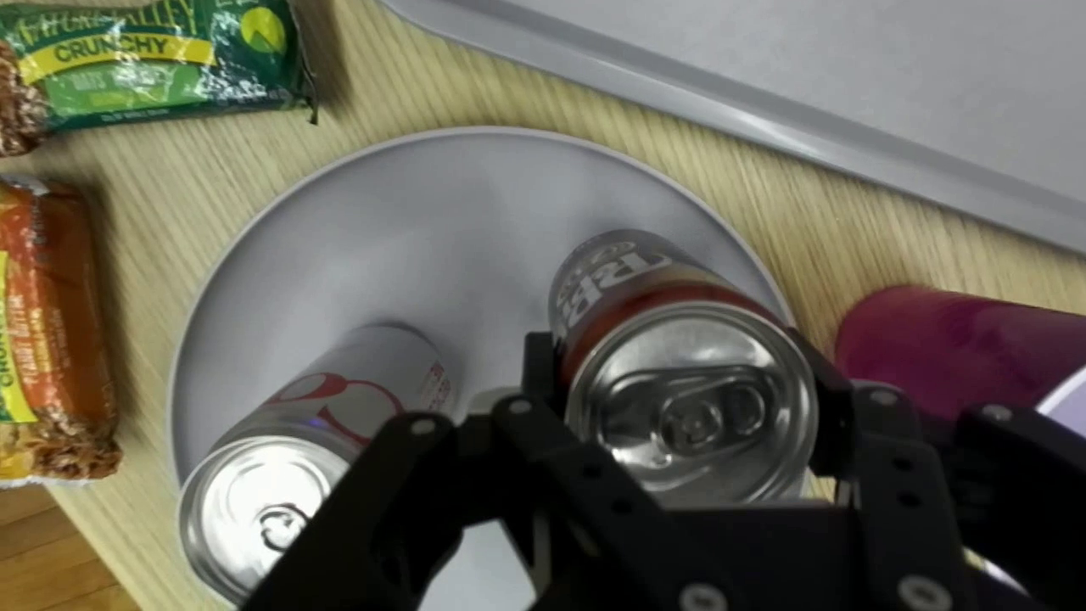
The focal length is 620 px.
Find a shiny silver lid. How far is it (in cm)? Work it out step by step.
Location: (691, 393)
Endpoints: (568, 404), (814, 404)
Apparent size = 814 - 568 = 246 px
Physical size ≈ 5.4 cm
Distance from the camera = focal length × physical size / apparent size = 620 × 5.4 / 246 = 13.6 cm
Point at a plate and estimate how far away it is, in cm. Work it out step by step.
Location: (420, 238)
Endpoints: (177, 352), (697, 199)
Apparent size = √((697 - 177)² + (352 - 199)²) = 542 px
Physical size ≈ 21.4 cm
Distance from the camera = focal length × physical size / apparent size = 620 × 21.4 / 542 = 24.5 cm
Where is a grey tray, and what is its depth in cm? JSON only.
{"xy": [918, 92], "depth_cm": 23.8}
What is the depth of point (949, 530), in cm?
8.3
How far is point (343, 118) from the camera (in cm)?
24.0
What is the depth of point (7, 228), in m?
0.223
